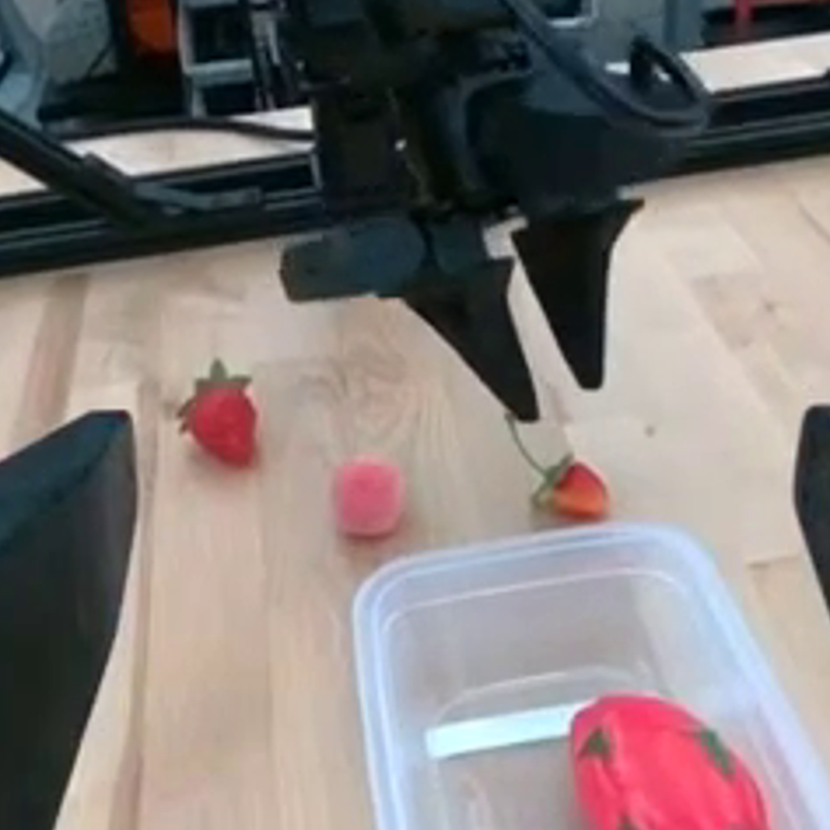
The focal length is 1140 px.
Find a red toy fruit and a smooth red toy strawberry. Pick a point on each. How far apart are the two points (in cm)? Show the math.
Red toy fruit: at (667, 786), depth ≈ 31.5 cm
Smooth red toy strawberry: at (222, 411), depth ≈ 51.3 cm
Offset in the image plane ≈ 16.7 cm
Depth offset = 51.3 - 31.5 = 19.8 cm
Total distance = sqrt(offset in the image plane^2 + depth offset^2) = sqrt(16.7^2 + 19.8^2) = 25.9 cm
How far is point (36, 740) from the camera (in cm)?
8.2
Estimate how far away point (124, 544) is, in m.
0.10
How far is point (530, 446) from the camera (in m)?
0.51
